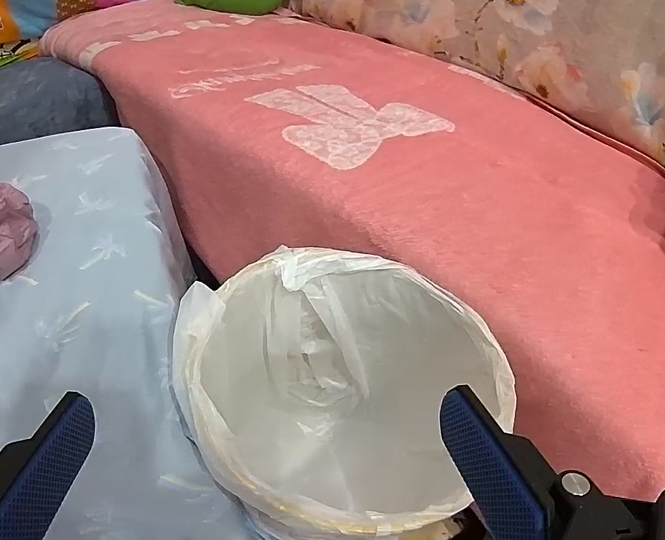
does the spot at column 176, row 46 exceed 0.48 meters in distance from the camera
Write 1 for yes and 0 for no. 1
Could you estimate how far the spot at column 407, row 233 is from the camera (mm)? 393 millimeters.
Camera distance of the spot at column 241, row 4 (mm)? 1068 millimeters.
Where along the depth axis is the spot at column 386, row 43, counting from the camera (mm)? 975 millimeters.
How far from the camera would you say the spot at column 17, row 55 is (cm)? 80.9 centimeters.
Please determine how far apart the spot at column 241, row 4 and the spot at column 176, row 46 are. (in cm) 48.0 centimeters.
